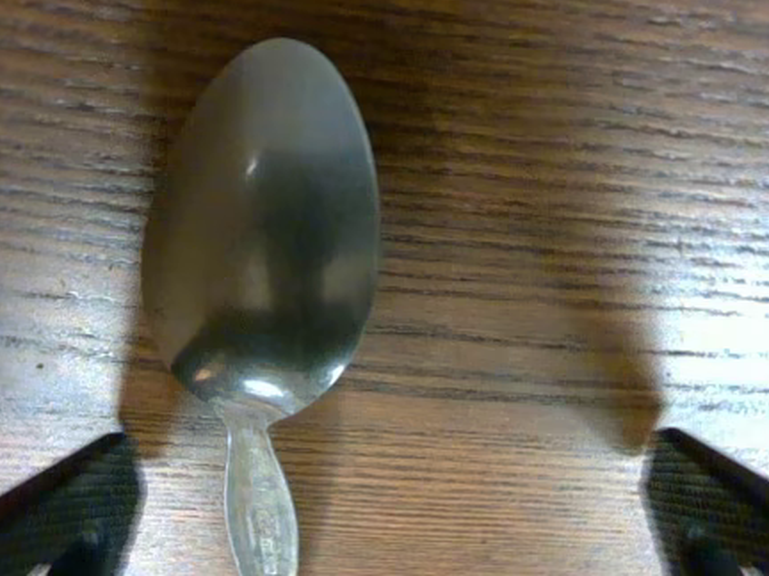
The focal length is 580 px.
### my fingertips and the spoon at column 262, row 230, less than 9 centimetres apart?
yep

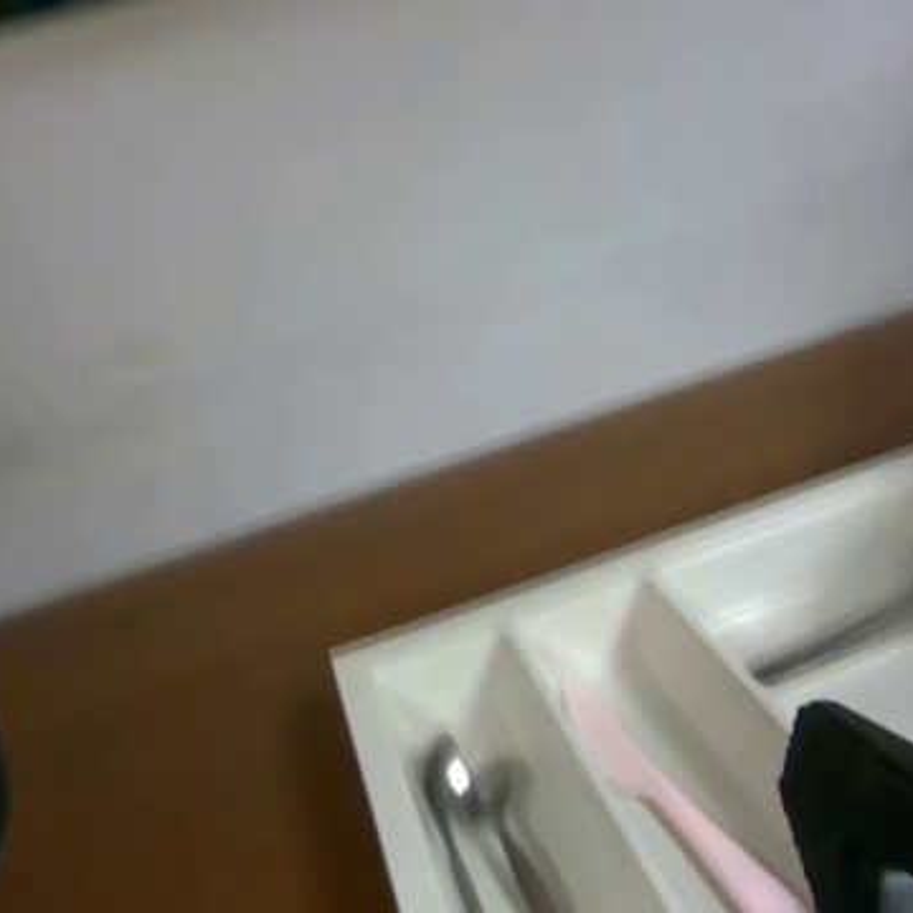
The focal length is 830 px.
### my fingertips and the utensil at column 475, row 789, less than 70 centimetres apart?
yep

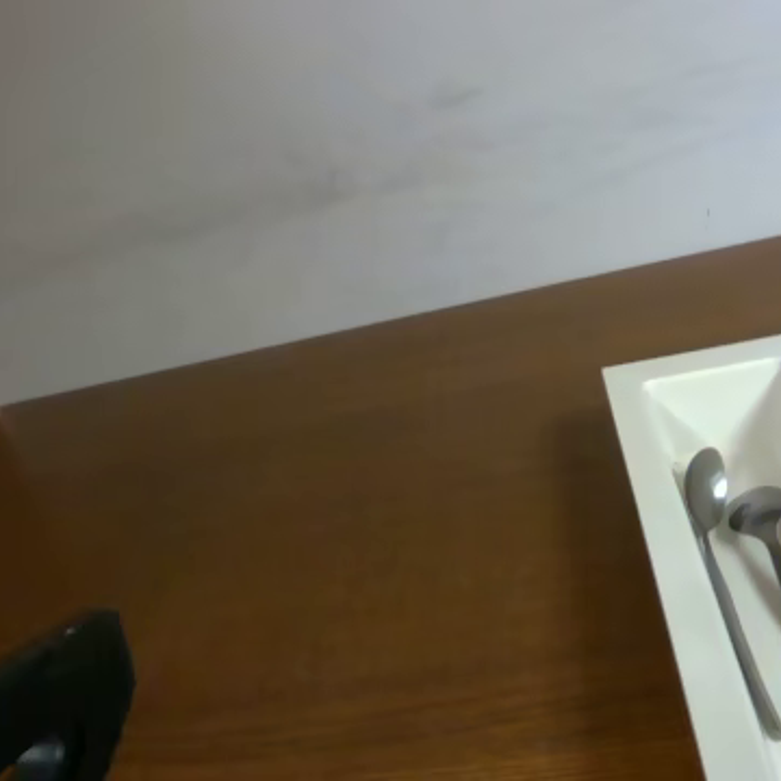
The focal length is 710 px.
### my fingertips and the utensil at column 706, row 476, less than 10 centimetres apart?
nope

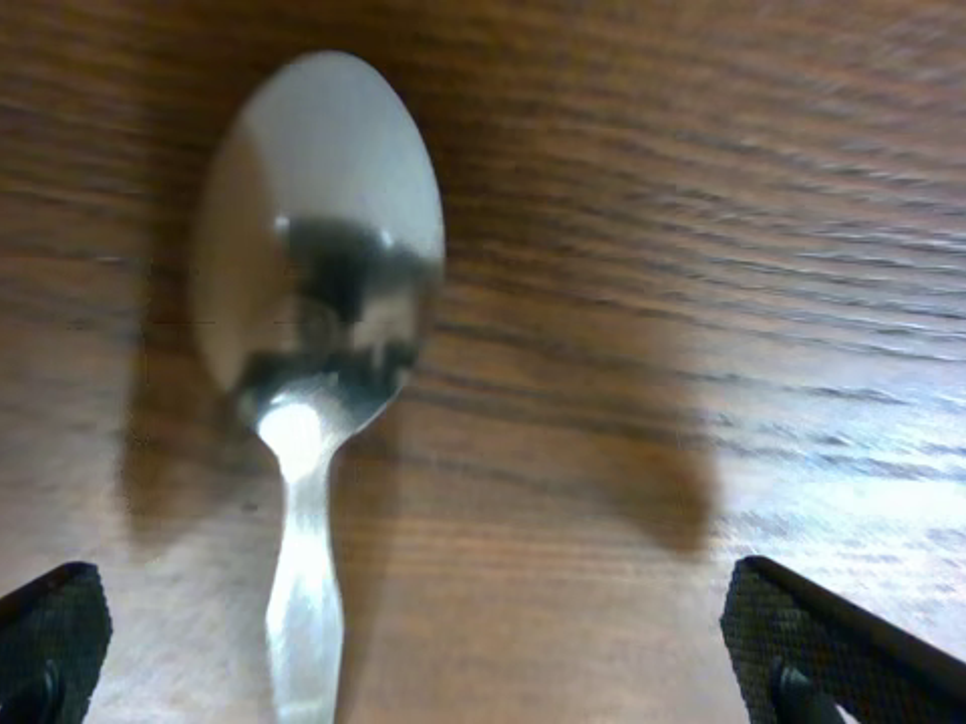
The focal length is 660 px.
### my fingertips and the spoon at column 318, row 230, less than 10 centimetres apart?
yep

